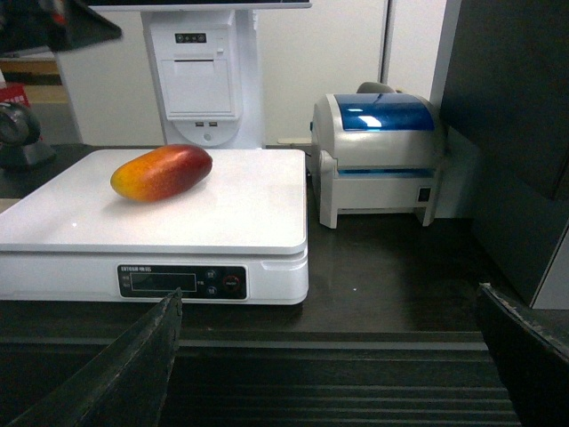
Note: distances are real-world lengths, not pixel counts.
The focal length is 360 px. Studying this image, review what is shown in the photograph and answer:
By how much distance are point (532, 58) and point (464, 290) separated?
0.251 meters

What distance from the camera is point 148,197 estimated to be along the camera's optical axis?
41.1cm

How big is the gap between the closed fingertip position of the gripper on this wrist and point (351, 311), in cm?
31.1

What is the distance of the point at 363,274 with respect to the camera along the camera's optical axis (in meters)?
0.454

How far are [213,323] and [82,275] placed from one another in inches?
5.68

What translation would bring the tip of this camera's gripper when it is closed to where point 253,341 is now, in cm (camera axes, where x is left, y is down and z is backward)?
(4.6, 10.0, -27.1)

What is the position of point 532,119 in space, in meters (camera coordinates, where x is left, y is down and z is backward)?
(-0.200, -0.085, -0.296)

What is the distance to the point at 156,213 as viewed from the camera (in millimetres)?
406

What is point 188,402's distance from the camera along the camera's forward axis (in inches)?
16.22

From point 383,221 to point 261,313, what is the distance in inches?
10.37

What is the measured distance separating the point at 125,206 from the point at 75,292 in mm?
107

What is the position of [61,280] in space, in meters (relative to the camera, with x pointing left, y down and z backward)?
(0.238, 0.061, -0.375)

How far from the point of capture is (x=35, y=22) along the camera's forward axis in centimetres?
26.2

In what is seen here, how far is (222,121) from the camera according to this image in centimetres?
63.3

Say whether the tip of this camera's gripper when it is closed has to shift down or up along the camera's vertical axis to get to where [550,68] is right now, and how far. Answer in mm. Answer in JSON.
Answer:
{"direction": "up", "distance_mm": 141}

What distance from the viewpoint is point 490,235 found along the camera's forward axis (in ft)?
1.567

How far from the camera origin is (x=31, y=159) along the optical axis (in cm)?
76.7

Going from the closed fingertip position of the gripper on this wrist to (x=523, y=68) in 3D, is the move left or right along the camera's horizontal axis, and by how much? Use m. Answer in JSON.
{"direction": "right", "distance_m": 0.191}

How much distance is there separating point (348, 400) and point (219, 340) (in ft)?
0.554

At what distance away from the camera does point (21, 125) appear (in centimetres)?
73.4

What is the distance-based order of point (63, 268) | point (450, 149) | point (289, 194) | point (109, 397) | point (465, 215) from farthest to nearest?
point (465, 215) > point (450, 149) > point (289, 194) > point (63, 268) > point (109, 397)

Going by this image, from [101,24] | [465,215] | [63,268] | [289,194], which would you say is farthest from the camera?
[465,215]

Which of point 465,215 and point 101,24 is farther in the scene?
point 465,215

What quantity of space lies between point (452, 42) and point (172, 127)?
0.471 metres

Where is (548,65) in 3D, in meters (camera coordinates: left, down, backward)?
(-0.200, -0.121, -0.278)

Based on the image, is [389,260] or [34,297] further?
[389,260]

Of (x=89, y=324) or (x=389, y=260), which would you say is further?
(x=389, y=260)
